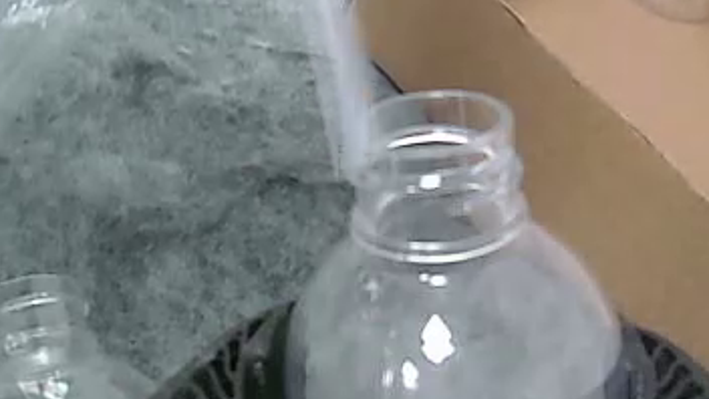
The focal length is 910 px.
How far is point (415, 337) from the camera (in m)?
0.109
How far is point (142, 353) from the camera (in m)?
0.197
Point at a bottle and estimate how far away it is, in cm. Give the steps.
Position in the image: (456, 339)
Edges: (288, 367), (616, 362)
Span in pixels = sqrt((616 - 288)^2 + (367 - 362)^2) = 328 px
Actual span: about 4.1 cm
Depth = focal length * actual span / span in pixels = 910 * 4.1 / 328 = 11.4 cm
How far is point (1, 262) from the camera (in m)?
0.198
